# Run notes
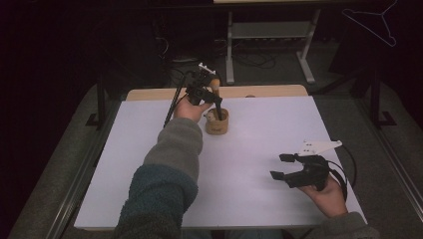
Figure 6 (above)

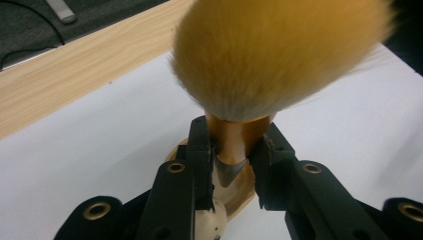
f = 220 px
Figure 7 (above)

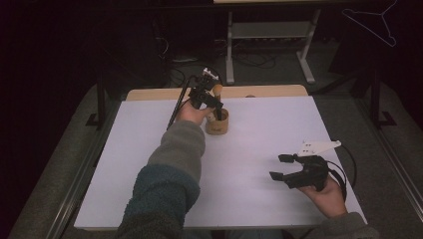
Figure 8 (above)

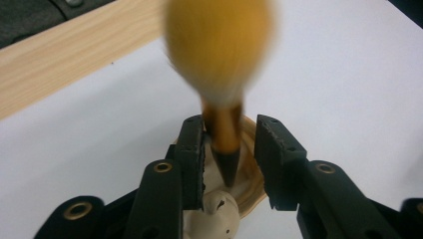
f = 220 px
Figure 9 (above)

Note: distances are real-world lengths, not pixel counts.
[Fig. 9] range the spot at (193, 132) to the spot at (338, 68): 0.264 metres
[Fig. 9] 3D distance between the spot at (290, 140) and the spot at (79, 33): 0.292 metres
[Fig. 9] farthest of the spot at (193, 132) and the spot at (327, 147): the spot at (327, 147)
